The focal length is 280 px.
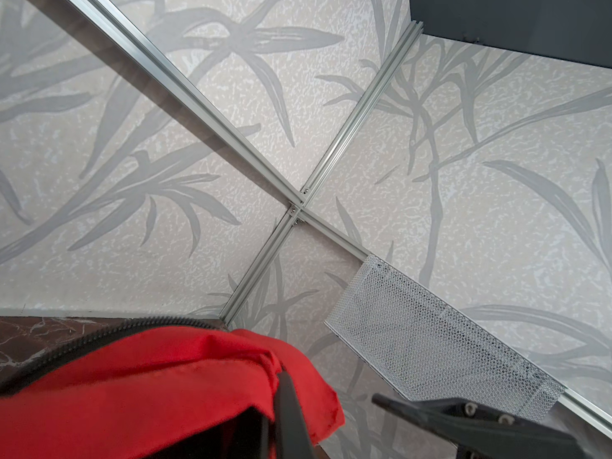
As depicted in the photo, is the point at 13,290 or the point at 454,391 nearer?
the point at 13,290

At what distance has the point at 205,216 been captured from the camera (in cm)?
59.8

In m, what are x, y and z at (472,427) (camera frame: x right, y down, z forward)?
(0.072, 0.082, 0.135)

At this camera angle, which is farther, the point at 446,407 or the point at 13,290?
the point at 13,290

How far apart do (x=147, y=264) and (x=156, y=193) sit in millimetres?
149

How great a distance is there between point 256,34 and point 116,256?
44.7 cm

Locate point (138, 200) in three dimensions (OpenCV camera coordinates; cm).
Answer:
(-29.2, -4.7, 46.0)

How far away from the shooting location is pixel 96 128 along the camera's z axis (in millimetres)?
361

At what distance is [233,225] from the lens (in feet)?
2.23

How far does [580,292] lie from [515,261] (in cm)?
10.2

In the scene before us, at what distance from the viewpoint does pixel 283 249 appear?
830 millimetres

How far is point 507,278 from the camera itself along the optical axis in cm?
63.3

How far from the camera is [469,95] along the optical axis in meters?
0.75

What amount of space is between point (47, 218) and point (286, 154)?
1.615ft

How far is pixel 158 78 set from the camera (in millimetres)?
354

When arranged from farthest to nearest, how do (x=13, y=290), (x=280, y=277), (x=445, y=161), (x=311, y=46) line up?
(x=280, y=277), (x=445, y=161), (x=311, y=46), (x=13, y=290)

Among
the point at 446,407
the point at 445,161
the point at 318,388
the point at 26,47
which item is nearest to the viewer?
the point at 318,388

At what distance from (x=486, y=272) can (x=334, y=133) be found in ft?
1.57

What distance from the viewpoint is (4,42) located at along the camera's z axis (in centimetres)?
25.8

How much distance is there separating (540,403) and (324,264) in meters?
0.46

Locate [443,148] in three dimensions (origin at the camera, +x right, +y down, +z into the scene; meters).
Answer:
(0.333, -0.186, 0.743)

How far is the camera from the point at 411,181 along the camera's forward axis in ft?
2.47

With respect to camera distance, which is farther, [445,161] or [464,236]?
[445,161]
